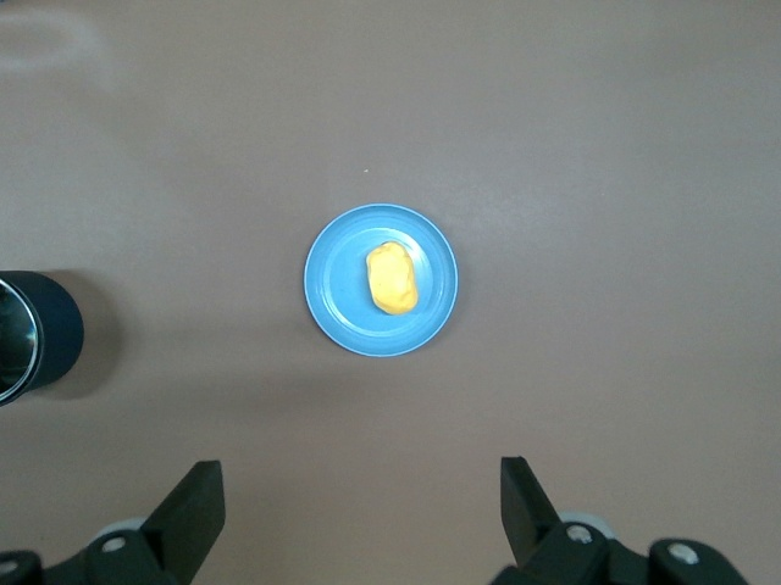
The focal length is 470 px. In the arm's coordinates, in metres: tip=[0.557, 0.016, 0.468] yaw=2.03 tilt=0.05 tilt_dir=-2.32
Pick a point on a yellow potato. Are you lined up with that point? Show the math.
Yellow potato: at (388, 262)
Spot straight below the gripper: (388, 315)
Error right in the image ~ 0.002 m
Error up in the image ~ 0.069 m
Image right, in the arm's axes = (cos(yaw), sin(yaw)) = (cos(2.03), sin(2.03)) = (-0.443, 0.896)
Image up, in the arm's axes = (-sin(yaw), cos(yaw)) = (-0.896, -0.443)
Move = error right * image right + error up * image up = 0.002 * (-0.443, 0.896) + 0.069 * (-0.896, -0.443) = (-0.063, -0.029) m
Target = tip + move = (0.557, 0.016) + (-0.063, -0.029) = (0.494, -0.013) m
Distance to move = sqrt((-0.063)**2 + (-0.029)**2) = 0.069 m
Lined up (within 0.02 m)? 0.069 >= 0.02, so no
